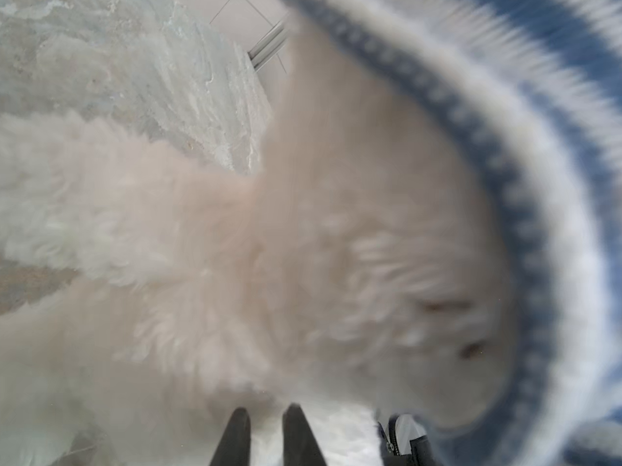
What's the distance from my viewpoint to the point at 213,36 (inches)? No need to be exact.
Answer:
25 inches
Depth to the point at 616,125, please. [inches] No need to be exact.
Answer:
2 inches
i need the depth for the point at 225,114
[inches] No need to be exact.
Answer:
21 inches
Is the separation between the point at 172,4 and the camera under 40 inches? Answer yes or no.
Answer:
yes
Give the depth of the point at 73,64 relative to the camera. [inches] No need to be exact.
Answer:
12 inches
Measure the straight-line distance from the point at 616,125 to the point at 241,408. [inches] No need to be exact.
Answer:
4 inches
